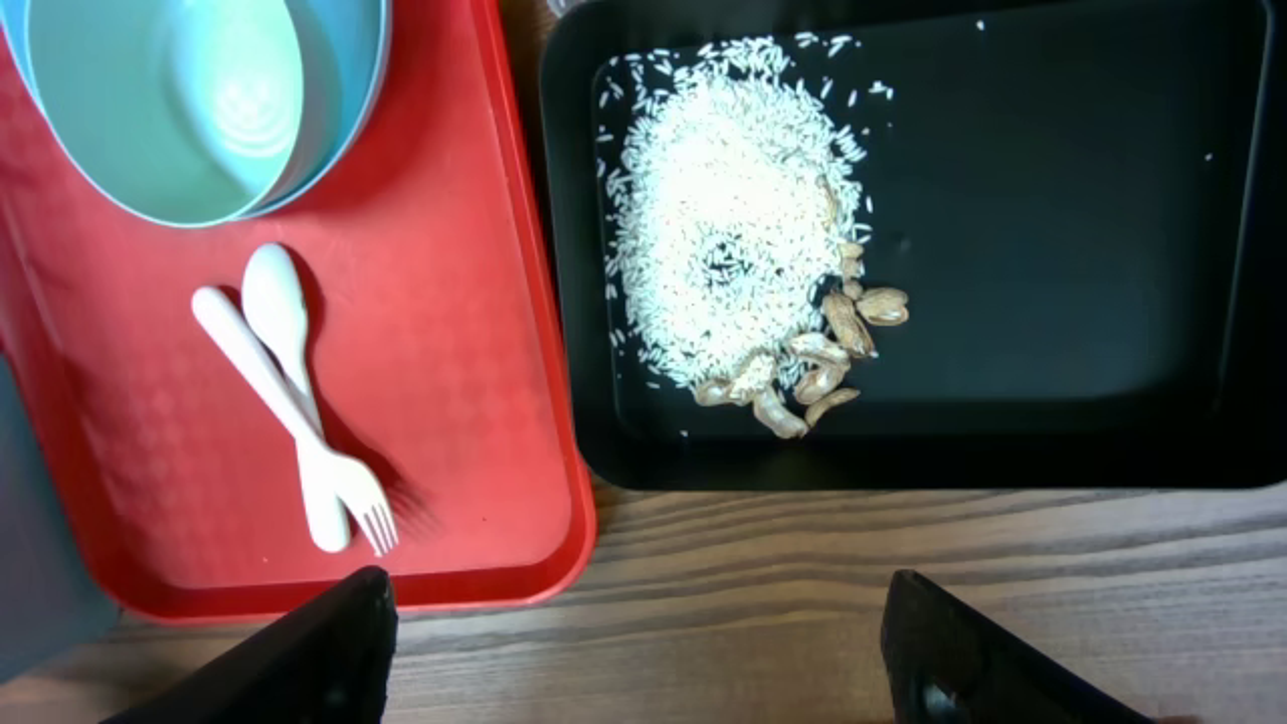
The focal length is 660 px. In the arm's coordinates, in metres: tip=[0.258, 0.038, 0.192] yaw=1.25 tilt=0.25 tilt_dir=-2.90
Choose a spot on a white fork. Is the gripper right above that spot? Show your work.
White fork: pixel (350, 479)
Where the gripper would land: (702, 346)
Gap right in the picture ~ -0.172 m
Gap up in the picture ~ -0.074 m
Picture right, in the arm's axes = (cos(yaw), sin(yaw)) = (cos(1.25), sin(1.25)) = (0.315, 0.949)
Picture up, in the arm's axes = (-sin(yaw), cos(yaw)) = (-0.949, 0.315)
Move = gap right * picture right + gap up * picture up = -0.172 * (0.315, 0.949) + (-0.074) * (-0.949, 0.315) = (0.016, -0.187) m
Goal = tip + move = (0.258, 0.038) + (0.016, -0.187) = (0.274, -0.149) m
Length of the move = sqrt(0.016**2 + (-0.187)**2) = 0.188 m
Lined up (within 0.02 m)? 0.188 >= 0.02, so no
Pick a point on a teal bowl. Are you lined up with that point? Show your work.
Teal bowl: pixel (167, 77)
Where the gripper would land: (702, 346)
Gap right in the picture ~ -0.247 m
Gap up in the picture ~ 0.117 m
Picture right, in the arm's axes = (cos(yaw), sin(yaw)) = (cos(1.25), sin(1.25)) = (0.315, 0.949)
Picture up, in the arm's axes = (-sin(yaw), cos(yaw)) = (-0.949, 0.315)
Move = gap right * picture right + gap up * picture up = -0.247 * (0.315, 0.949) + 0.117 * (-0.949, 0.315) = (-0.189, -0.198) m
Goal = tip + move = (0.258, 0.038) + (-0.189, -0.198) = (0.069, -0.160) m
Length of the move = sqrt((-0.189)**2 + (-0.198)**2) = 0.274 m
Lined up (within 0.02 m)? 0.274 >= 0.02, so no
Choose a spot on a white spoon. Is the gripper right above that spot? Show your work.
White spoon: pixel (274, 310)
Where the gripper would land: (702, 346)
Gap right in the picture ~ -0.205 m
Gap up in the picture ~ 0.010 m
Picture right, in the arm's axes = (cos(yaw), sin(yaw)) = (cos(1.25), sin(1.25)) = (0.315, 0.949)
Picture up, in the arm's axes = (-sin(yaw), cos(yaw)) = (-0.949, 0.315)
Move = gap right * picture right + gap up * picture up = -0.205 * (0.315, 0.949) + 0.010 * (-0.949, 0.315) = (-0.074, -0.191) m
Goal = tip + move = (0.258, 0.038) + (-0.074, -0.191) = (0.184, -0.153) m
Length of the move = sqrt((-0.074)**2 + (-0.191)**2) = 0.205 m
Lined up (within 0.02 m)? 0.205 >= 0.02, so no
